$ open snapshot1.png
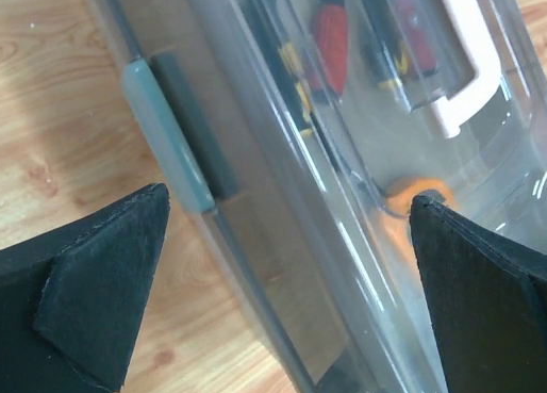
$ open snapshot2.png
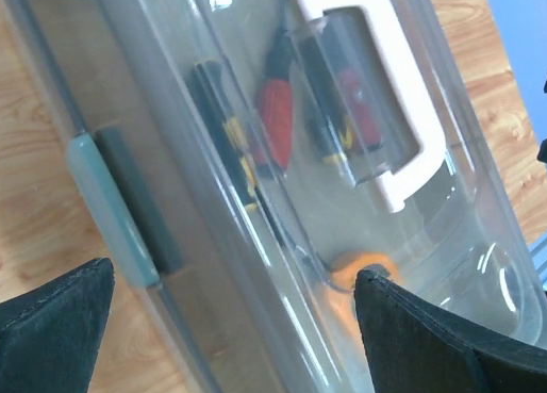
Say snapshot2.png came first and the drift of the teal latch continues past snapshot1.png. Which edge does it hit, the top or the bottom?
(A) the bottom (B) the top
(B)
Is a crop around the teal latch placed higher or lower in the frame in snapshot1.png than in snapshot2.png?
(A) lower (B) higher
(B)
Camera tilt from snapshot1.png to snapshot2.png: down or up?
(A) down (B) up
(B)
